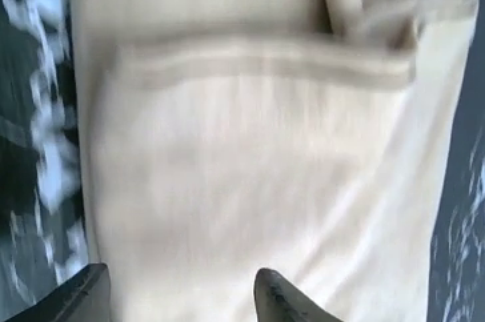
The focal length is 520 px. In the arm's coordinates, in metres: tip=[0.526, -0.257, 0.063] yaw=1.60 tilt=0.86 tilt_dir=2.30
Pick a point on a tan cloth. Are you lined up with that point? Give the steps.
Tan cloth: at (249, 144)
Spot straight below the gripper: (113, 239)
Gap right in the picture ≈ 0.059 m
Gap up in the picture ≈ 0.025 m
Picture right, in the arm's axes = (cos(yaw), sin(yaw)) = (cos(1.60), sin(1.60)) = (-0.029, 1.000)
Picture up, in the arm's axes = (-sin(yaw), cos(yaw)) = (-1.000, -0.029)
Move = gap right × picture right + gap up × picture up = 0.059 × (-0.029, 1.000) + 0.025 × (-1.000, -0.029) = (-0.027, 0.058) m
Target = tip + move = (0.526, -0.257) + (-0.027, 0.058) = (0.499, -0.199) m
Distance to move = √((-0.027)² + 0.058²) = 0.064 m
Lined up (within 0.02 m)? 0.064 ≥ 0.02, so no
